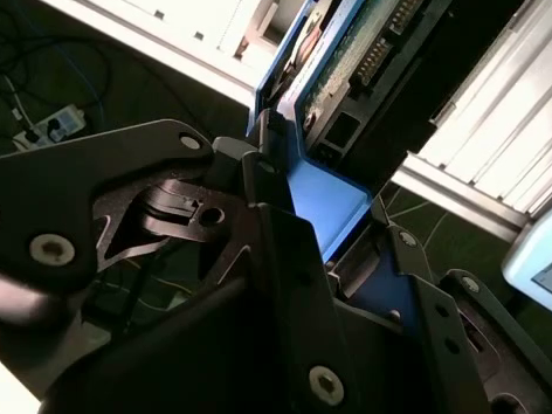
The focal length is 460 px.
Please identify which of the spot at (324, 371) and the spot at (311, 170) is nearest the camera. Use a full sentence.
Looking at the spot at (324, 371) and the spot at (311, 170), what sits nearer the lens is the spot at (324, 371).
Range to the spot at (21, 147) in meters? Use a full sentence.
The distance from the camera to the spot at (21, 147) is 1.41m.
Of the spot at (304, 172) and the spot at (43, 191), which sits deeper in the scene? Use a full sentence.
Of the pair the spot at (304, 172) and the spot at (43, 191), the one farther out is the spot at (304, 172).
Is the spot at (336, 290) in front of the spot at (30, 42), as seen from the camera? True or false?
True
